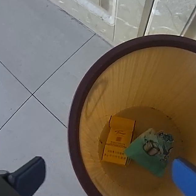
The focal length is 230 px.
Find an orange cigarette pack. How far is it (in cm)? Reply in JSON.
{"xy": [116, 140], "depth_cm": 47.6}
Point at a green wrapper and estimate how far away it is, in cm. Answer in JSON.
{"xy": [151, 150], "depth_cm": 44.8}
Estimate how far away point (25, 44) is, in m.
0.566
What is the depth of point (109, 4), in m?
0.386
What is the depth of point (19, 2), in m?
0.602
